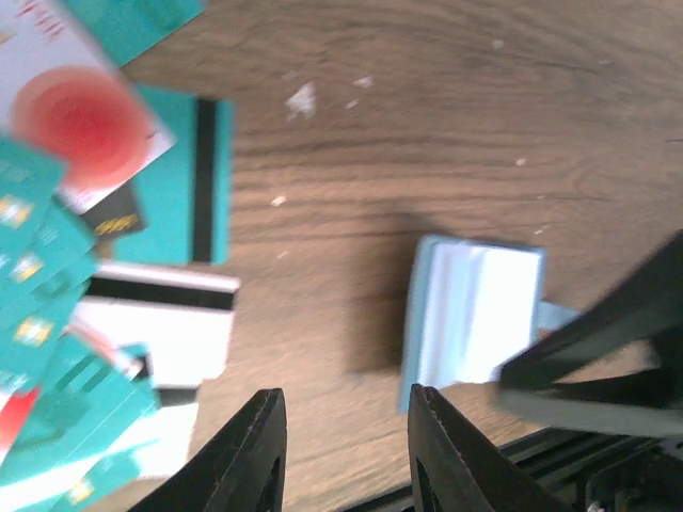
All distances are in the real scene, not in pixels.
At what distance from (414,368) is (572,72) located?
0.894ft

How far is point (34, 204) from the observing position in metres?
0.177

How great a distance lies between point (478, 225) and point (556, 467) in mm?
241

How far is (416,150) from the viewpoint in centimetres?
27.3

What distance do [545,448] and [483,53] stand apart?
0.329m

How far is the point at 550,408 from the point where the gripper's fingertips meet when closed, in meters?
0.062

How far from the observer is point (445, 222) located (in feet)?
0.947

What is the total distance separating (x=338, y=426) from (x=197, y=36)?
0.776ft

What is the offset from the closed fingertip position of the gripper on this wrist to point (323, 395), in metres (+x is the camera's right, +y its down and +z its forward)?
(-0.014, 0.049, 0.164)

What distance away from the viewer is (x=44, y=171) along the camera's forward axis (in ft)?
0.583

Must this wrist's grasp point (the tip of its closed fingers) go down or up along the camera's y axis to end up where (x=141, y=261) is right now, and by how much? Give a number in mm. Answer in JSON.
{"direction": "up", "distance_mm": 34}

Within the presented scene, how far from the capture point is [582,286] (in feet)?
1.192

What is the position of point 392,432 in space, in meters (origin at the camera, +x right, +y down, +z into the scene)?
(0.032, 0.119, 0.286)

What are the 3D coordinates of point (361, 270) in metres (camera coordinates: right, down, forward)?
(0.010, 0.007, 0.263)

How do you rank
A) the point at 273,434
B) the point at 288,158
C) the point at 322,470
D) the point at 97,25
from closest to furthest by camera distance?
the point at 273,434
the point at 97,25
the point at 288,158
the point at 322,470

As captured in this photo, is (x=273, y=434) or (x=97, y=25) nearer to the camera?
(x=273, y=434)

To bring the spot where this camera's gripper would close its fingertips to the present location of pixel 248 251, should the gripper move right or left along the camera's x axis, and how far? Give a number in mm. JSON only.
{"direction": "left", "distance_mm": 54}

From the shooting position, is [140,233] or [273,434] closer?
[273,434]

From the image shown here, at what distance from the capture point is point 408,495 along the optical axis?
0.977 feet

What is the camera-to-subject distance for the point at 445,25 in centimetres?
27.5

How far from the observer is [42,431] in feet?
0.619

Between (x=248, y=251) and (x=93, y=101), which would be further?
(x=248, y=251)

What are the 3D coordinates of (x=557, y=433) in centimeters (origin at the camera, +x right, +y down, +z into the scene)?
(18.9, 15.6, 37.1)

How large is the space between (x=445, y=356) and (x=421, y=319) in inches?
1.73

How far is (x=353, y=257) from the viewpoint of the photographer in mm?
260

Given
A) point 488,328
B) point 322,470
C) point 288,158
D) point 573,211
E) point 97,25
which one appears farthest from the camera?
point 573,211

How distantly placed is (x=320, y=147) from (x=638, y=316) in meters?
0.181
